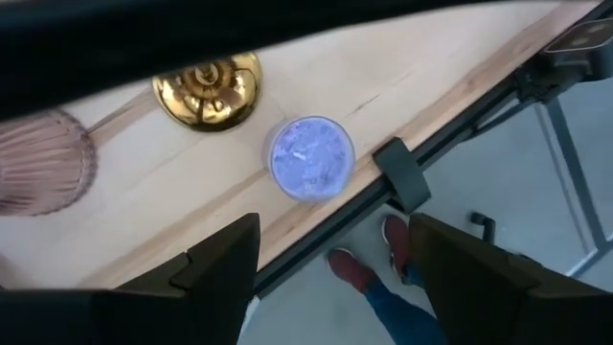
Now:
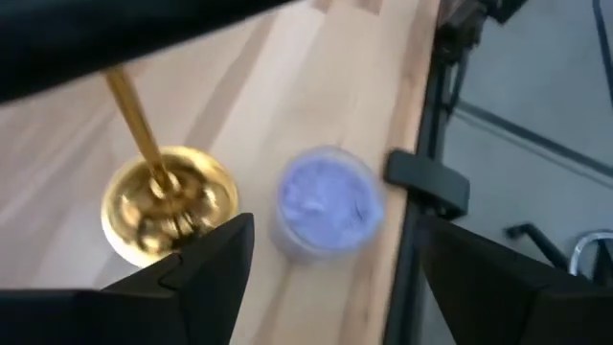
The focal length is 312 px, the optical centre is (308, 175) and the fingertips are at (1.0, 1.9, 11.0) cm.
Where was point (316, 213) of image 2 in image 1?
[297, 160]
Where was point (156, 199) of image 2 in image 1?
[198, 83]
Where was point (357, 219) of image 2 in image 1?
[322, 181]
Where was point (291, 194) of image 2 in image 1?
[290, 136]
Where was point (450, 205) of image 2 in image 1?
[400, 202]
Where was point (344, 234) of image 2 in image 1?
[305, 184]
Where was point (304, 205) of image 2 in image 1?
[292, 150]
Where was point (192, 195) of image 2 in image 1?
[225, 83]
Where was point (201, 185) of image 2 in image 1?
[234, 73]
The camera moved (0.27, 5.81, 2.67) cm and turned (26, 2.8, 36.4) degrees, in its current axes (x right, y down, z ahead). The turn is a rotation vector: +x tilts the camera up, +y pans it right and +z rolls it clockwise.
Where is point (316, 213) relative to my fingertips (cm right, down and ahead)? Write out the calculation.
In image 1: (297, 160)
Lens distortion: small
With the camera's turn undone = (297, 160) rotated by (-26, -2.8, -36.4) degrees = (320, 315)
Shift in y = 315 - 213 = 102 px
Pixels from centre = 315 - 175 = 140 px
Depth = (focal length * move down - pixels from centre * move ahead) / shift = (312 * 5.81 - 140 * 2.67) / 102 = (1812.72 - 373.8) / 102 = 1438.92 / 102 = 14.1 cm
Right of the camera = (x - centre x) * depth / focal length = (316 - 308) * 14.1 / 312 = 0.4 cm
Down from the camera = (y - centre y) * depth / focal length = (213 - 175) * 14.1 / 312 = 1.7 cm
From the fingertips = (right, down, depth) - fingertips = (0.4, 1.7, 14.1) - (1.0, 1.9, 11.0) = (-0.6, -0.2, 3.1) cm
Is that point where the fingertips would close? no
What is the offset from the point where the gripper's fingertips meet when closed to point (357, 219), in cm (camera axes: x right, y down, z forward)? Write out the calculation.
In image 1: (322, 181)
Lens distortion: small
With the camera's turn undone = (322, 181) rotated by (-26, -2.8, -36.4) degrees = (357, 318)
Shift in y = 318 - 219 = 99 px
Pixels from centre = 318 - 175 = 143 px
Depth = (focal length * move down - pixels from centre * move ahead) / shift = (312 * 5.81 - 143 * 2.67) / 99 = (1812.72 - 381.81) / 99 = 1430.91 / 99 = 14.5 cm
Right of the camera = (x - centre x) * depth / focal length = (357 - 308) * 14.5 / 312 = 2.3 cm
Down from the camera = (y - centre y) * depth / focal length = (219 - 175) * 14.5 / 312 = 2.0 cm
From the fingertips = (right, down, depth) - fingertips = (2.3, 2.0, 14.5) - (1.0, 1.9, 11.0) = (1.3, 0.1, 3.5) cm
Is that point where the fingertips would close? no
